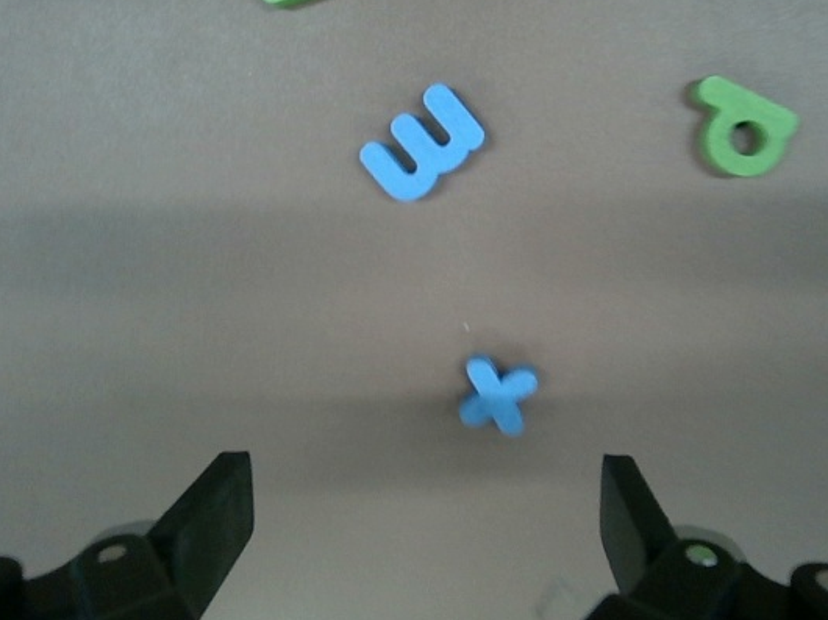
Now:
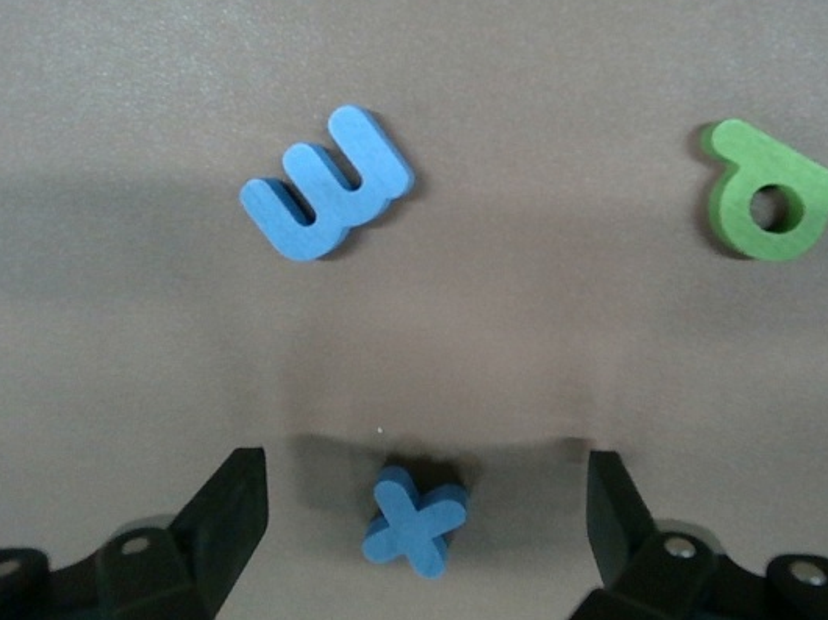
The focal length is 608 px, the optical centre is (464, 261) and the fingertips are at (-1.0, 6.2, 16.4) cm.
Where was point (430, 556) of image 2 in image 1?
[511, 415]
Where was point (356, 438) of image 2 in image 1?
[448, 334]
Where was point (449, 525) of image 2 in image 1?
[525, 392]
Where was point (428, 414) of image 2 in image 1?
[503, 312]
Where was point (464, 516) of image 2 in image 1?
[537, 385]
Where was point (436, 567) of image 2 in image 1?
[516, 423]
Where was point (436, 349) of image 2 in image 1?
[507, 261]
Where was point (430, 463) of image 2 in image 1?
[506, 348]
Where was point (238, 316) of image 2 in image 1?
[357, 247]
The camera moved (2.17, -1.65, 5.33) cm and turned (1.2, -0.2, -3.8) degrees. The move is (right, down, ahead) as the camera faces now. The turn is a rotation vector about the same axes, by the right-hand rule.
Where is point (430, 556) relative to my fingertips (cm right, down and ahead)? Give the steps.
In image 1: (511, 415)
Lens distortion: small
With the camera's turn undone = (511, 415) rotated by (-1.2, 0.2, 3.8) degrees = (503, 432)
Disparity in y = 432 - 556 = -124 px
Pixels from centre = 432 - 261 = 171 px
Depth = (focal length × move down - pixels from centre × move ahead) / disparity = (608 × (-1.65) - 171 × 5.33) / (-124) = (-1003.2 - 911.43) / (-124) = -1914.63 / (-124) = 15.4 cm
Right of the camera = (x - centre x) × depth / focal length = (430 - 464) × 15.4 / 608 = -0.9 cm
Down from the camera = (y - centre y) × depth / focal length = (556 - 261) × 15.4 / 608 = 7.5 cm
Offset = (right, down, depth) - fingertips = (-0.9, 7.5, 15.4) - (-1.0, 6.2, 16.4) = (0.1, 1.3, -1.0) cm
Would closing now pinch that exact spot? maybe
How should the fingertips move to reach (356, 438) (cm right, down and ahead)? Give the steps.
In image 1: (448, 334)
Lens distortion: small
With the camera's turn undone = (448, 334) rotated by (-1.2, 0.2, 3.8) degrees = (445, 346)
Disparity in y = 346 - 438 = -92 px
Pixels from centre = 346 - 261 = 85 px
Depth = (focal length × move down - pixels from centre × move ahead) / disparity = (608 × (-1.65) - 85 × 5.33) / (-92) = (-1003.2 - 453.05) / (-92) = -1456.25 / (-92) = 15.8 cm
Right of the camera = (x - centre x) × depth / focal length = (356 - 464) × 15.8 / 608 = -2.8 cm
Down from the camera = (y - centre y) × depth / focal length = (438 - 261) × 15.8 / 608 = 4.6 cm
Offset = (right, down, depth) - fingertips = (-2.8, 4.6, 15.8) - (-1.0, 6.2, 16.4) = (-1.8, -1.6, -0.6) cm
Would closing now pinch that exact spot? maybe
